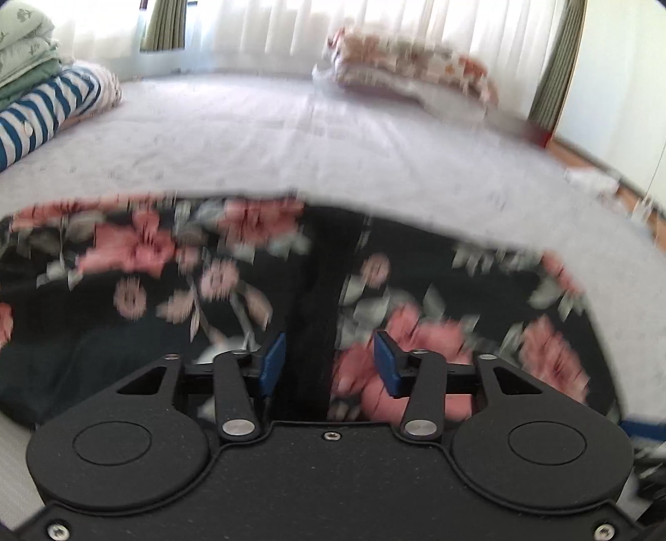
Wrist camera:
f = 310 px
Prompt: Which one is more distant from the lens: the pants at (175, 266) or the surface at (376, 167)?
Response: surface at (376, 167)

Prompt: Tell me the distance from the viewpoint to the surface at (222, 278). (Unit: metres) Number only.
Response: 0.199

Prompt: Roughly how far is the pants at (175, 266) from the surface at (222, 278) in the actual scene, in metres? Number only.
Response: 0.037

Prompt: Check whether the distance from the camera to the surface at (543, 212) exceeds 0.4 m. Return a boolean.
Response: True

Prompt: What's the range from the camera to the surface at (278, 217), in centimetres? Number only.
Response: 25.3

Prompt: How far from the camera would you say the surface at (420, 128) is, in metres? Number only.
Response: 0.880

